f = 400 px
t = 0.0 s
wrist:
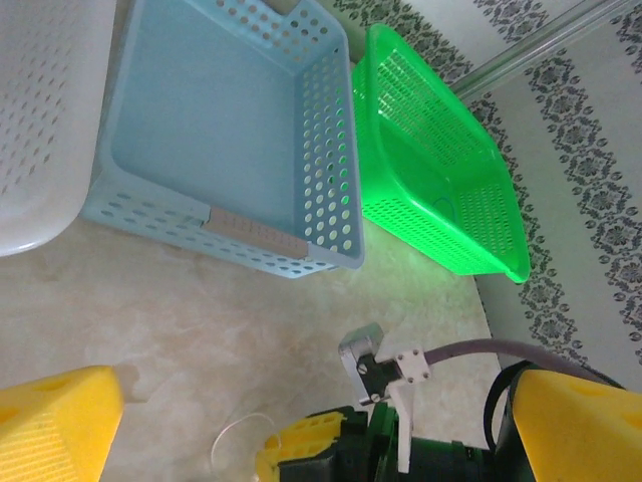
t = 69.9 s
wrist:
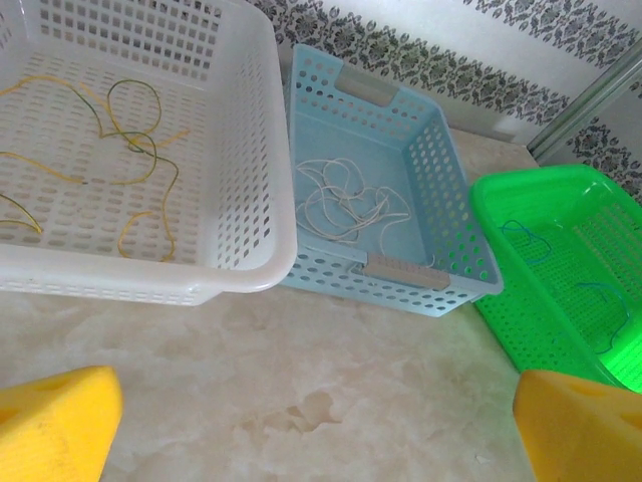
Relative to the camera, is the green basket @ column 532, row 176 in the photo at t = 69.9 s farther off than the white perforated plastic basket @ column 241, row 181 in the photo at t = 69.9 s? yes
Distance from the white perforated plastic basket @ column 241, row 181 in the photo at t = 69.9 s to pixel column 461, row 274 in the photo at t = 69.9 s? I'd say 237mm.
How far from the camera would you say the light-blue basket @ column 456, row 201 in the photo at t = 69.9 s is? It's roughly 435mm from the lens.
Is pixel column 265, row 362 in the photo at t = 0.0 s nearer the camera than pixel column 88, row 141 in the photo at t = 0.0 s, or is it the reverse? Going with pixel column 88, row 141 in the photo at t = 0.0 s.
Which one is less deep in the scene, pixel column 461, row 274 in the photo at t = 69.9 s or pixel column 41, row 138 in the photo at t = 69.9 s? That would be pixel column 41, row 138 in the photo at t = 69.9 s.
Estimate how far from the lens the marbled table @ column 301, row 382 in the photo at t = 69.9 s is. Around 313mm.
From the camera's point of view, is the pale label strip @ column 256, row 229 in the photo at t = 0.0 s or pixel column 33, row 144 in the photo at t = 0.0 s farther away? The pale label strip @ column 256, row 229 in the photo at t = 0.0 s is farther.
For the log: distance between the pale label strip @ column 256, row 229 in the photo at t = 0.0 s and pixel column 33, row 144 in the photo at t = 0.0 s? About 125mm.
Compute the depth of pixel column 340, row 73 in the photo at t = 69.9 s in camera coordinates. The camera is 482mm from pixel column 340, row 73 in the photo at t = 69.9 s.
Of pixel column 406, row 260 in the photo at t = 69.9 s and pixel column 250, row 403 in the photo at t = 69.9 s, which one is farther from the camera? It's pixel column 406, row 260 in the photo at t = 69.9 s.
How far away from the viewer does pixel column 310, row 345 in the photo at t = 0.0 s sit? I'd estimate 367mm.
